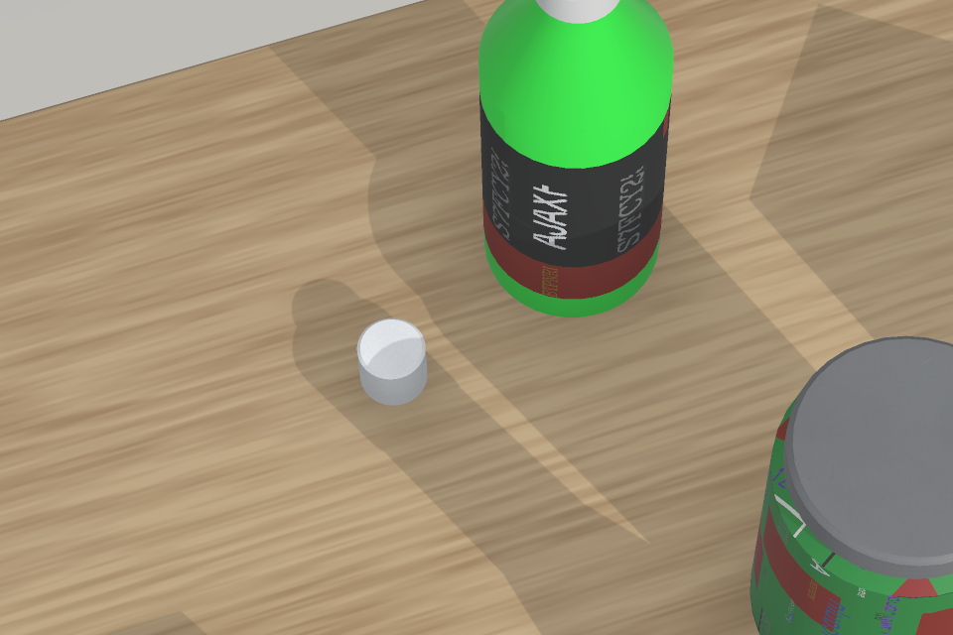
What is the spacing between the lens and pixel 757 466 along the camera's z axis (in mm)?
1094

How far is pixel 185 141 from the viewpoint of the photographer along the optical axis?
116.1cm

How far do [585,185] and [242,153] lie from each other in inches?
7.06

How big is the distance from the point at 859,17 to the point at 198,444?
0.312 m

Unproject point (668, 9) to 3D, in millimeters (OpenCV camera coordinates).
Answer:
(76, -122, 1184)

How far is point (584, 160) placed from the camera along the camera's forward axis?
1018 millimetres

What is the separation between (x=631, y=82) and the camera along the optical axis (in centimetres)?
100.1

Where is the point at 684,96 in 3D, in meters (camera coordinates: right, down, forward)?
(0.081, -0.086, 1.166)

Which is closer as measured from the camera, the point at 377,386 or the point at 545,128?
the point at 545,128

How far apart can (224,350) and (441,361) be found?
0.266ft

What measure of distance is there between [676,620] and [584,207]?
15.1 centimetres

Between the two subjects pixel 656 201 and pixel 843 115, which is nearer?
pixel 656 201

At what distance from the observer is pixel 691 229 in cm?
113.9

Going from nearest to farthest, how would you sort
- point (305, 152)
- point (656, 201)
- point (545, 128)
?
point (545, 128)
point (656, 201)
point (305, 152)

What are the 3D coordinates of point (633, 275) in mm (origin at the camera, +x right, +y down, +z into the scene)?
(58, -16, 1111)

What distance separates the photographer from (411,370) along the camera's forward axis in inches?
42.82

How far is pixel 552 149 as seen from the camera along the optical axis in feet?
3.325

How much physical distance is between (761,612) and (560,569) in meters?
0.078

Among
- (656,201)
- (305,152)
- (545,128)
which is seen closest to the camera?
(545,128)

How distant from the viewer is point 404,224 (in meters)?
1.142

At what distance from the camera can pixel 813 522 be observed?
0.947 m

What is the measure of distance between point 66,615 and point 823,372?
0.964ft
